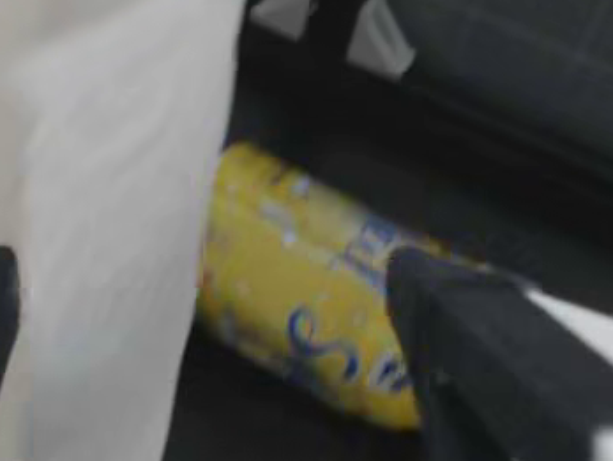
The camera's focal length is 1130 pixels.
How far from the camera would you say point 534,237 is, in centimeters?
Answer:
51.8
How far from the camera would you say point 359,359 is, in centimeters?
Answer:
38.1
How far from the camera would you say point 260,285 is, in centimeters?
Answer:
39.7
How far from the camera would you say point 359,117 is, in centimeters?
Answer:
55.5
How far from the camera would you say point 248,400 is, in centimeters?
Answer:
41.7
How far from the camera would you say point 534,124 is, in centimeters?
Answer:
56.8
